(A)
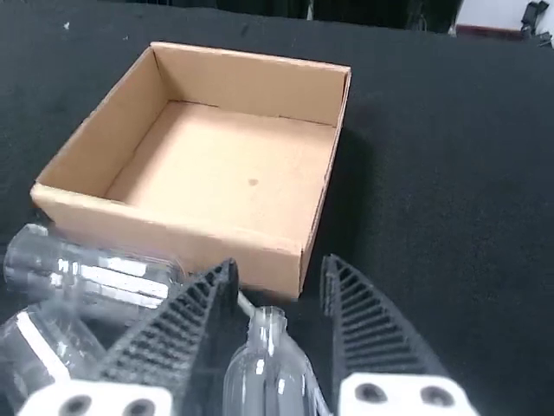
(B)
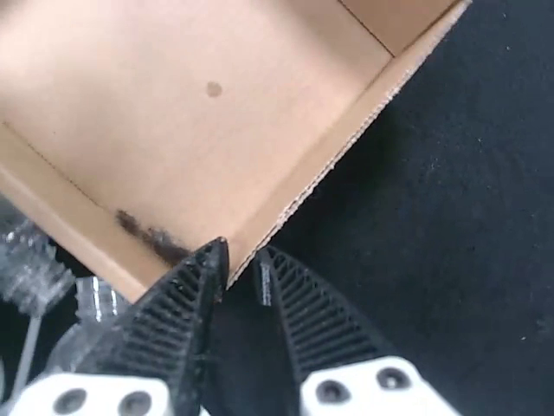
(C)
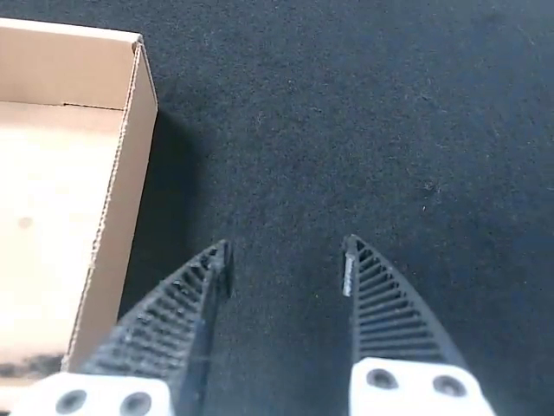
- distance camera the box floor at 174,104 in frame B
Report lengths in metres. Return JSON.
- {"result_m": 0.178}
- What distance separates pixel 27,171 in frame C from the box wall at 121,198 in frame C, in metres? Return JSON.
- {"result_m": 0.078}
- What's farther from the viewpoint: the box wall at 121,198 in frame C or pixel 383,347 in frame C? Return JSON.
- {"result": "box wall at 121,198 in frame C"}
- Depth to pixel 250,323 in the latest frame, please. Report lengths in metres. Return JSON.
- {"result_m": 0.177}
